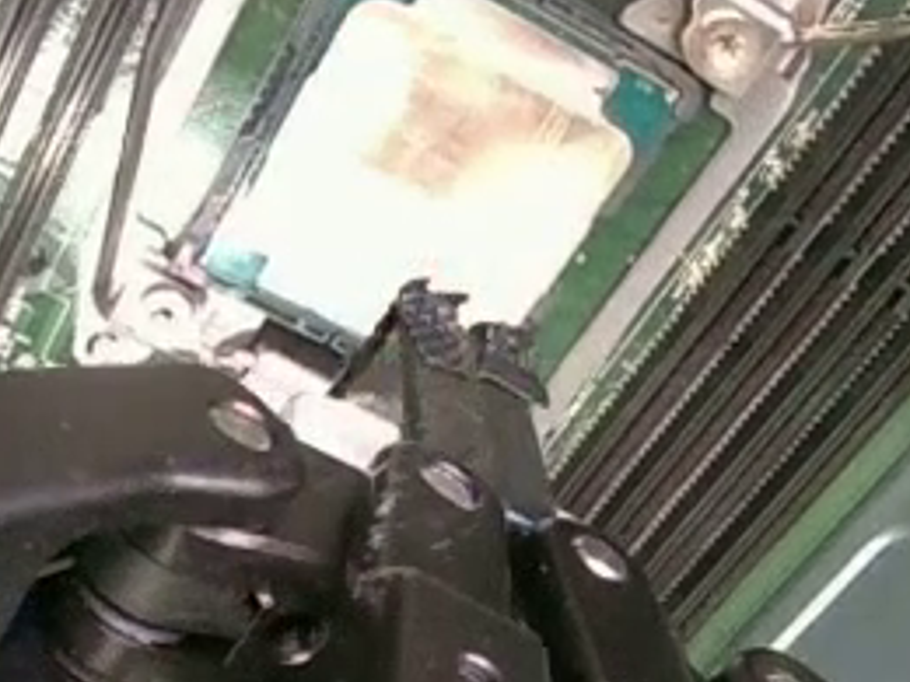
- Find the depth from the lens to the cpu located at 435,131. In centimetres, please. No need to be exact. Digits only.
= 18
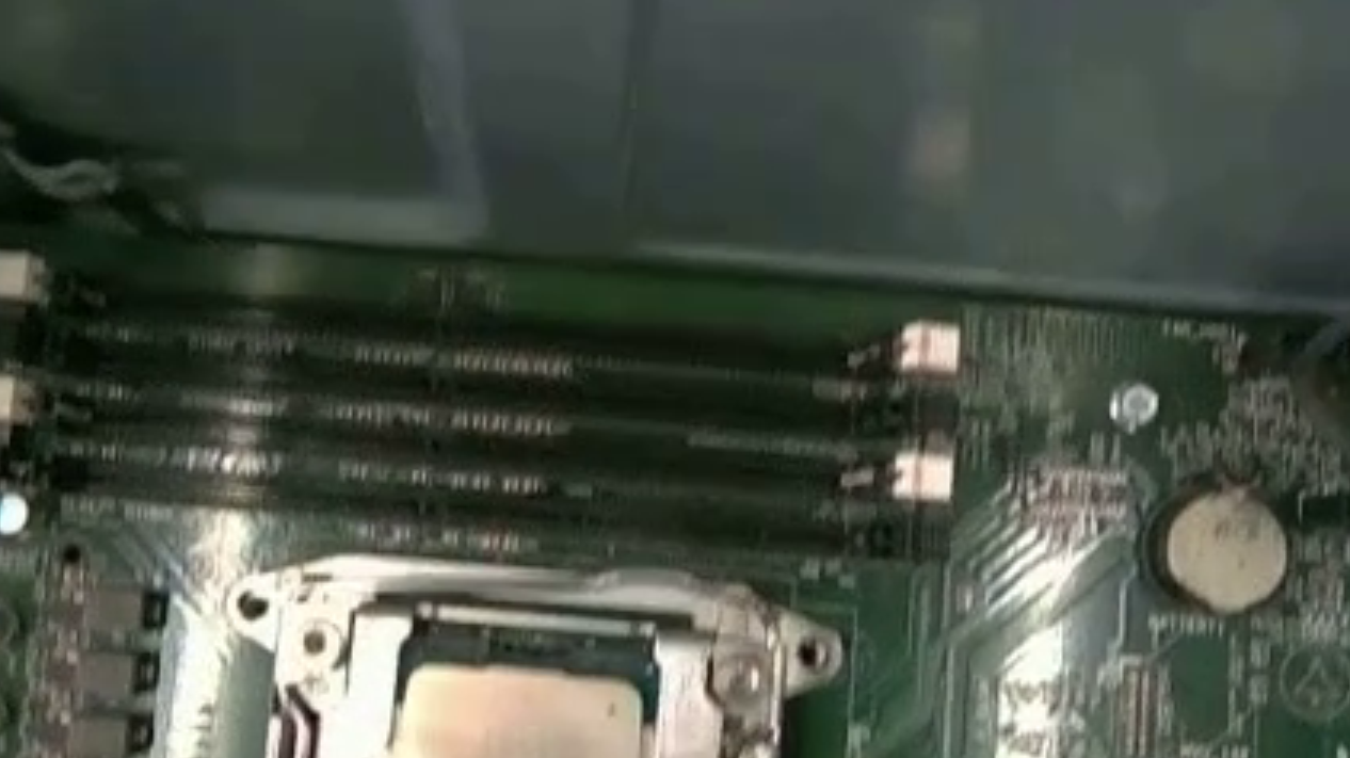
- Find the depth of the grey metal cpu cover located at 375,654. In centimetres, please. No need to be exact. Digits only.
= 21
